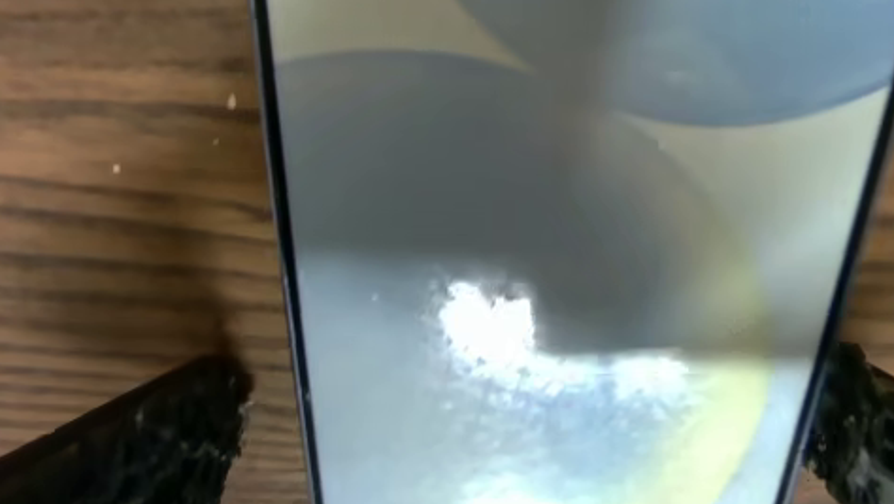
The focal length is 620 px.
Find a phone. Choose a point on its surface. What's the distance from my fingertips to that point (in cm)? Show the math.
Where the fingertips would meet: at (532, 388), depth ≈ 9.5 cm
Phone: at (581, 93), depth ≈ 7.6 cm
Ahead = object depth − fingertip depth = 7.6 − 9.5 = -1.9 cm
Right of the fingertips ≈ 0.6 cm
Down from the fingertips ≈ -4.3 cm
Total distance = √(ahead² + right² + down²) = √((-1.9)² + 0.6² + (-4.3)²) = 4.7 cm
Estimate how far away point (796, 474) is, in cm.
10.0
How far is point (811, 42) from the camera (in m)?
0.07
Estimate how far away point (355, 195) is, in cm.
8.0
